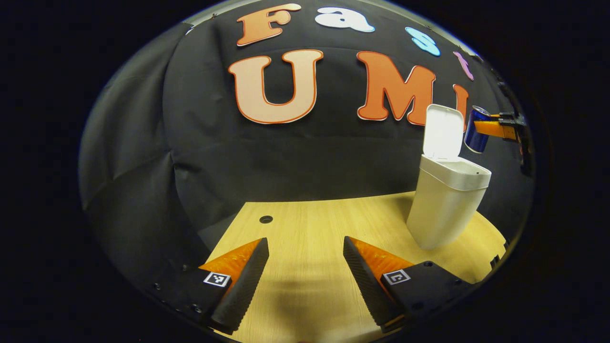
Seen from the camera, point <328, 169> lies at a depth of 60 centimetres.
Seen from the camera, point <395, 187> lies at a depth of 64 centimetres.
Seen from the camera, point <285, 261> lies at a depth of 37 centimetres.
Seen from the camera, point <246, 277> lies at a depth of 8 centimetres.
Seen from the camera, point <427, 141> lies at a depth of 35 centimetres.
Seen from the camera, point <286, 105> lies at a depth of 49 centimetres.
